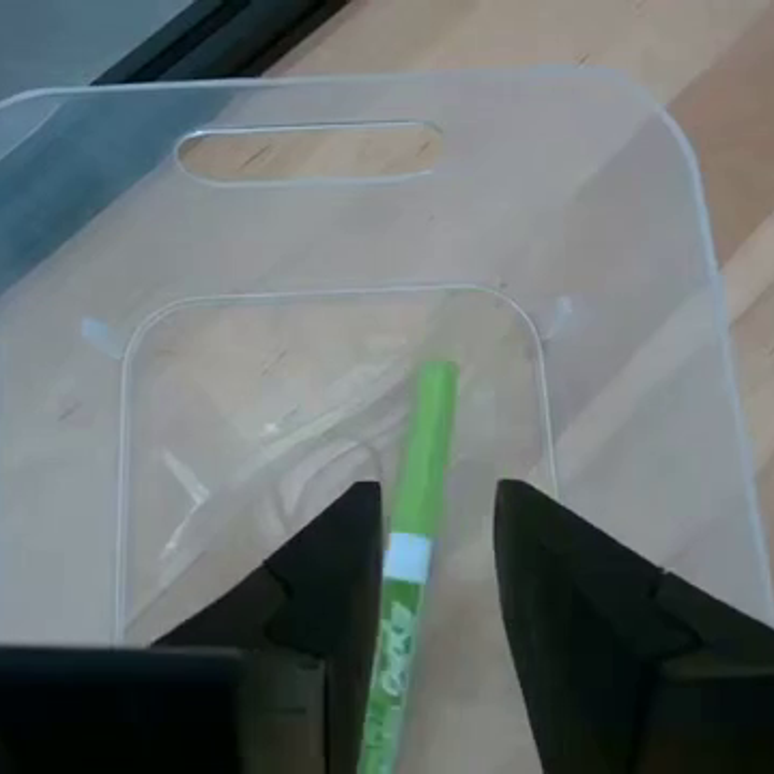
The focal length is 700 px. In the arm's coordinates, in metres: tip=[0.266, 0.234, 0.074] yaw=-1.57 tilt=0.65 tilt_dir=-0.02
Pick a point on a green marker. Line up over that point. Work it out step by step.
Green marker: pixel (418, 506)
Going straight down, the gripper lands at: (402, 545)
Gap right in the picture ~ 0.004 m
Gap up in the picture ~ 0.009 m
Picture right, in the arm's axes = (cos(yaw), sin(yaw)) = (cos(-1.57), sin(-1.57)) = (0.001, -1.000)
Picture up, in the arm's axes = (-sin(yaw), cos(yaw)) = (1.000, 0.001)
Move = gap right * picture right + gap up * picture up = 0.004 * (0.001, -1.000) + 0.009 * (1.000, 0.001) = (0.009, -0.004) m
Goal = tip + move = (0.266, 0.234) + (0.009, -0.004) = (0.275, 0.230) m
Length of the move = sqrt(0.009**2 + (-0.004)**2) = 0.010 m
Already lined up (within 0.02 m)? 0.010 < 0.02, so yes
